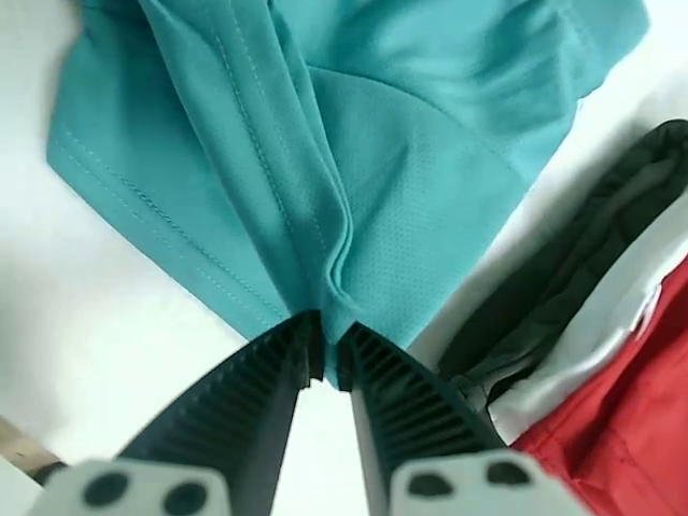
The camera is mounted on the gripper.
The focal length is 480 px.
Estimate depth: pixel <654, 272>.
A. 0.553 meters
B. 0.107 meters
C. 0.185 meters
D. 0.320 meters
C
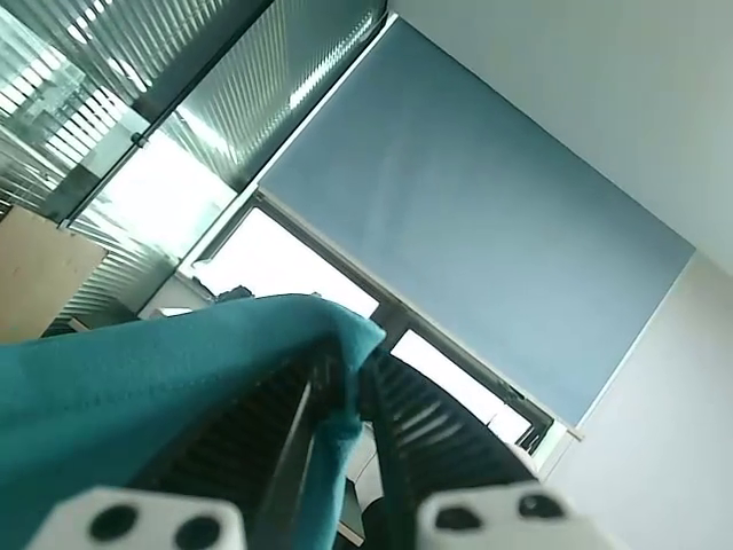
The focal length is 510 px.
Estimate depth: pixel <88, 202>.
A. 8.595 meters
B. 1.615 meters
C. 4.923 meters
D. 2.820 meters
B
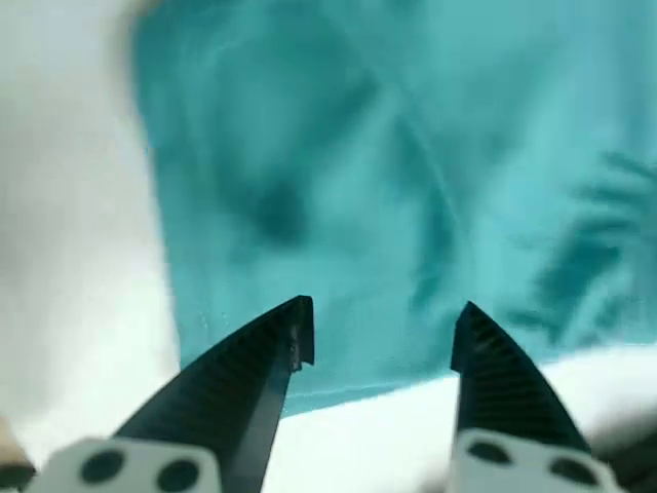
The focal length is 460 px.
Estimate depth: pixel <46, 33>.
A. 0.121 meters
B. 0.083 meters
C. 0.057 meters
A
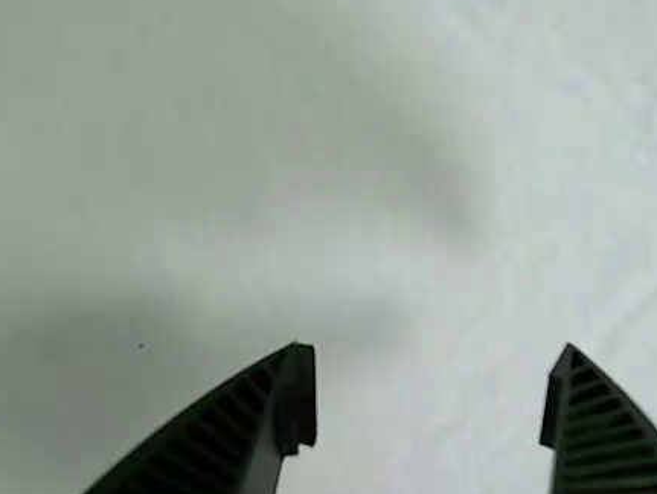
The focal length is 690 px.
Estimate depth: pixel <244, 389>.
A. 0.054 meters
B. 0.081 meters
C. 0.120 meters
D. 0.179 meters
C
